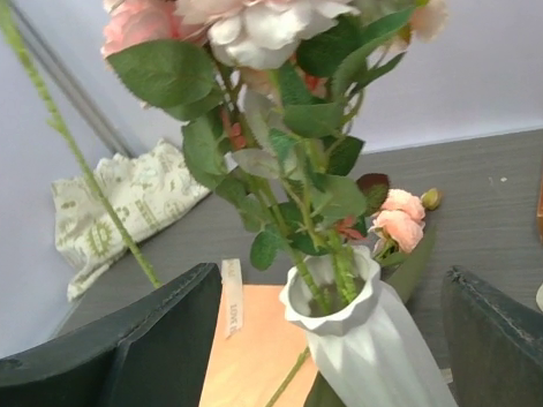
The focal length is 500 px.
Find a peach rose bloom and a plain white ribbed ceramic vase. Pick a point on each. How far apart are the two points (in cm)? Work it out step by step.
Peach rose bloom: pixel (394, 224), depth ~ 62.9 cm
Plain white ribbed ceramic vase: pixel (371, 353), depth ~ 32.6 cm
Difference in the image plane ~ 9.4 cm
Depth difference = 62.9 - 32.6 = 30.3 cm
Total distance = sqrt(difference in the image plane**2 + depth difference**2) = sqrt(9.4**2 + 30.3**2) = 31.7 cm
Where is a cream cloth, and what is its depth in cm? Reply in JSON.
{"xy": [150, 187], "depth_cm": 93.3}
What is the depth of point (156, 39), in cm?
24.6
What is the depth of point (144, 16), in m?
0.243
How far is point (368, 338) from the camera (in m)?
0.323
